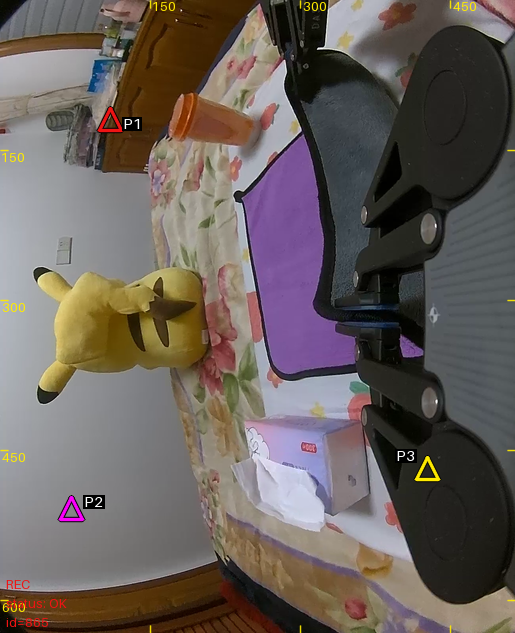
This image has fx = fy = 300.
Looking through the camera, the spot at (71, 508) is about 100.0 cm away.
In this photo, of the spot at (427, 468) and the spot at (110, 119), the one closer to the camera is the spot at (427, 468).
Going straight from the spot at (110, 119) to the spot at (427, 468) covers 183.1 cm.
